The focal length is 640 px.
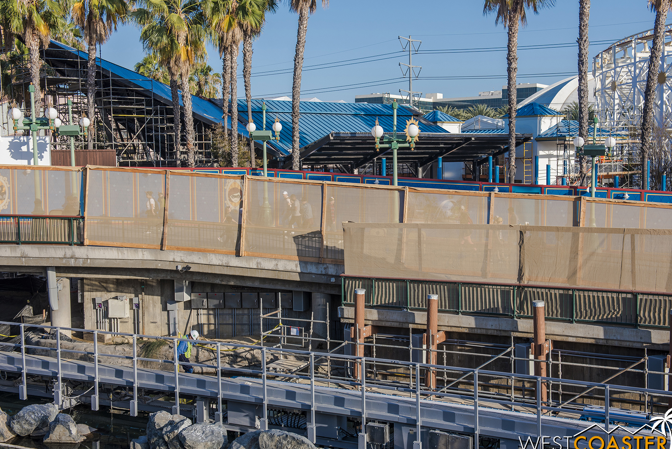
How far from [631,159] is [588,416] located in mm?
35610

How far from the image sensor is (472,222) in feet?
50.8

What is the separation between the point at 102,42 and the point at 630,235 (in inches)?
1189

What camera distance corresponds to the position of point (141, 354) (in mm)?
17201

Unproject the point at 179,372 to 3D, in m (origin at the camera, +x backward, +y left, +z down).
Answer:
(-15.01, 3.68, 3.47)

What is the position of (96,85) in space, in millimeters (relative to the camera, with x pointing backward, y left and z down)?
(-40770, 15235, -8822)

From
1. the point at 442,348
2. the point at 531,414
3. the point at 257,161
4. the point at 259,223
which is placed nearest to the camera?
the point at 531,414

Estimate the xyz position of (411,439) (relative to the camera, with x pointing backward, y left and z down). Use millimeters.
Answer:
(-11782, -1389, 3968)

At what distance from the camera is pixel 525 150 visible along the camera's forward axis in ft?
148

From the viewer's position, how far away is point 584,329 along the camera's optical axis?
505 inches

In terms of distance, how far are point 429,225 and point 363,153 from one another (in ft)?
74.0

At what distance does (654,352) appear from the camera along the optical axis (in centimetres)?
1250

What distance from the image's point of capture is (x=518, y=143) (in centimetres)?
3800

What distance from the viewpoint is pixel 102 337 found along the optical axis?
18.8 meters

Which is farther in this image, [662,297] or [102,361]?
[102,361]

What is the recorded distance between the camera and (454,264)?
14.1 metres

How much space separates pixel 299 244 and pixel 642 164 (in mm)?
19354

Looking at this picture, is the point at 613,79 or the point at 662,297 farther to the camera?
the point at 613,79

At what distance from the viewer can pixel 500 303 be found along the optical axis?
1356 cm

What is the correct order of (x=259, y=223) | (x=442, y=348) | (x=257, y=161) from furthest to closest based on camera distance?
(x=257, y=161)
(x=259, y=223)
(x=442, y=348)

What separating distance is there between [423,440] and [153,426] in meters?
5.63

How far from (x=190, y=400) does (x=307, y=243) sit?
4843 millimetres
